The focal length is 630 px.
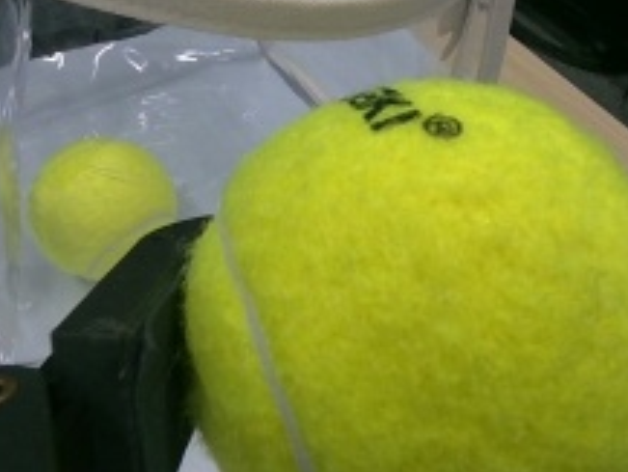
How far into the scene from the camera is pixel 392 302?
6.2cm

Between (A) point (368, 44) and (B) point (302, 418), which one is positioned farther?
(A) point (368, 44)

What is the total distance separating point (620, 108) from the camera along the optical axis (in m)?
1.448

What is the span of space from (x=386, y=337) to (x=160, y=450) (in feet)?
0.107

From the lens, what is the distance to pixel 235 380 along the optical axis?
2.74 inches

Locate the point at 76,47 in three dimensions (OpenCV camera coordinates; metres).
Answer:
(-0.157, -0.125, 0.429)

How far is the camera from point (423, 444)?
6.1 centimetres

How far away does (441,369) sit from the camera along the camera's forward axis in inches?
2.38

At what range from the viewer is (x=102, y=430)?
2.79 inches

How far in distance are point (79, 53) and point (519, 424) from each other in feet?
1.408

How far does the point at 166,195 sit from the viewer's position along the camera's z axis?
0.299 meters

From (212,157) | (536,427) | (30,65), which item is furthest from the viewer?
(30,65)

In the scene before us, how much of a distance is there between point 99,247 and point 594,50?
1560 mm

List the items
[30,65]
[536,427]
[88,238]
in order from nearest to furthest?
[536,427] → [88,238] → [30,65]

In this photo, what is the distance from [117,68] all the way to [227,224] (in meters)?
0.384

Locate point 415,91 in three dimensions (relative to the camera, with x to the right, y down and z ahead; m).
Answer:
(0.013, -0.018, 0.076)

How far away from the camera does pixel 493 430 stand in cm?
6.0

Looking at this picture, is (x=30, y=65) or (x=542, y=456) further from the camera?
(x=30, y=65)

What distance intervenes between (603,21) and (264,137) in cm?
141.1

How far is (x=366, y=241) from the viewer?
6.3 centimetres

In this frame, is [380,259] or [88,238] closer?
[380,259]

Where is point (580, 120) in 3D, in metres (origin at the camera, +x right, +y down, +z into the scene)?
(0.199, -0.087, 0.453)
